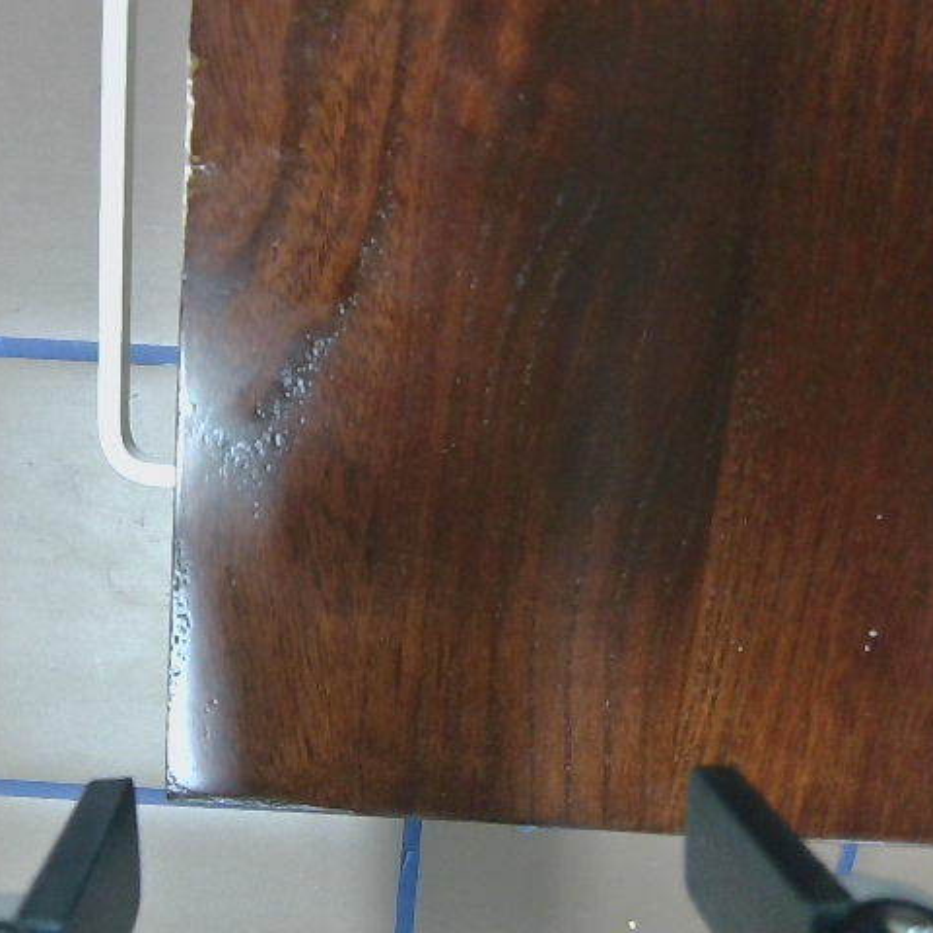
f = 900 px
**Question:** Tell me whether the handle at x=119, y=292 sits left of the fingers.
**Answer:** yes

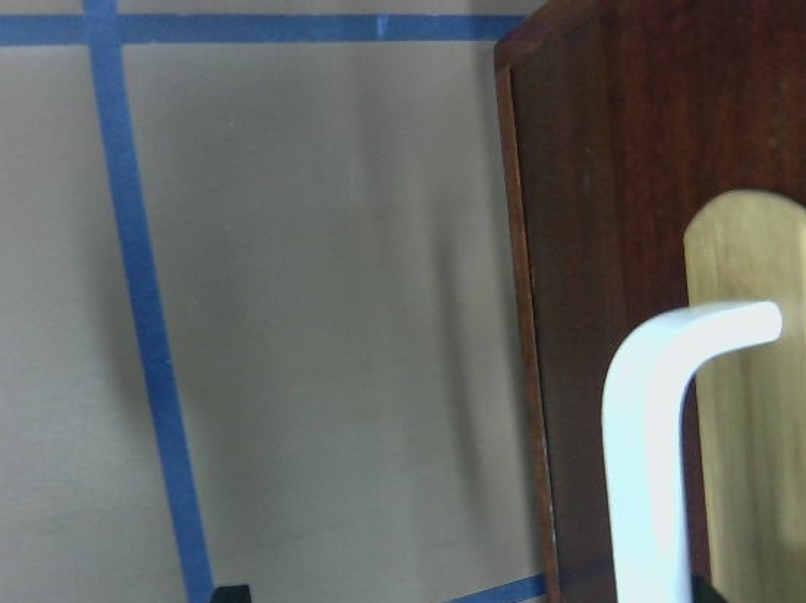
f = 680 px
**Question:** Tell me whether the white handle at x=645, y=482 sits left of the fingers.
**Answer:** no

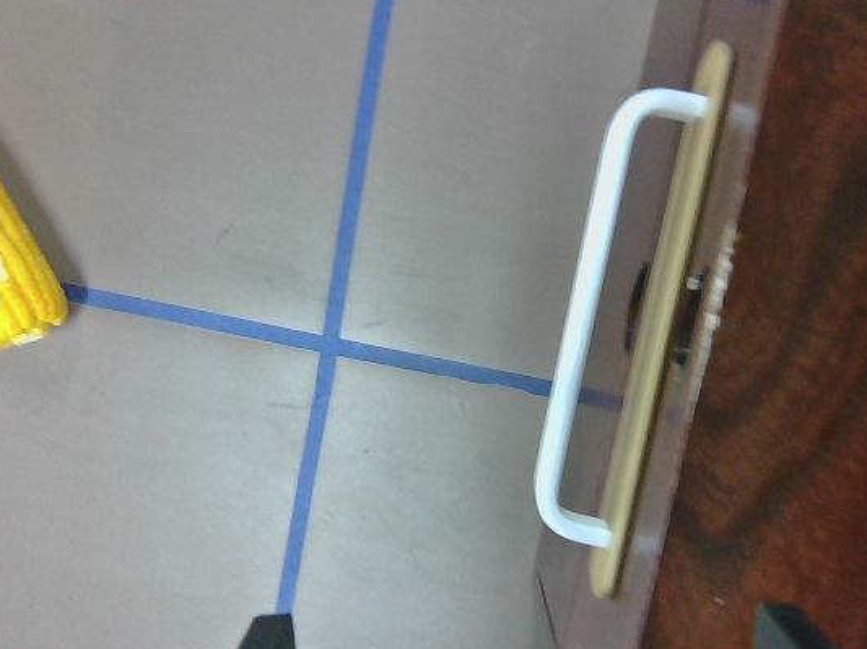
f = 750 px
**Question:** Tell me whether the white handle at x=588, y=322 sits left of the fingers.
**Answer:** no

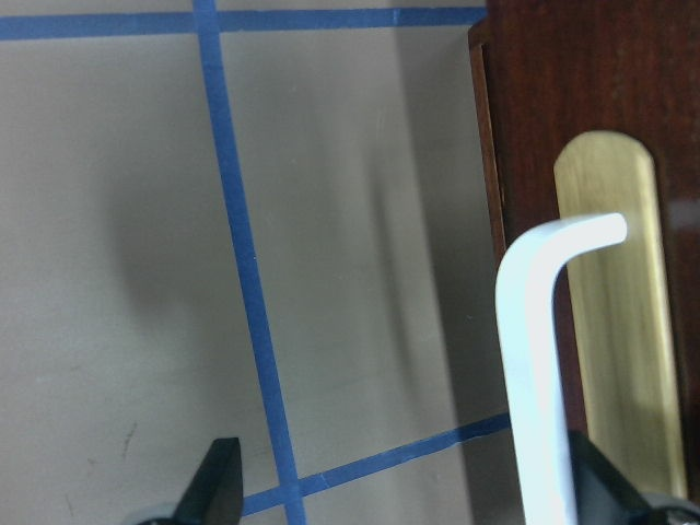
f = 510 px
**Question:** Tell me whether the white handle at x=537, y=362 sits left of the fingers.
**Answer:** no

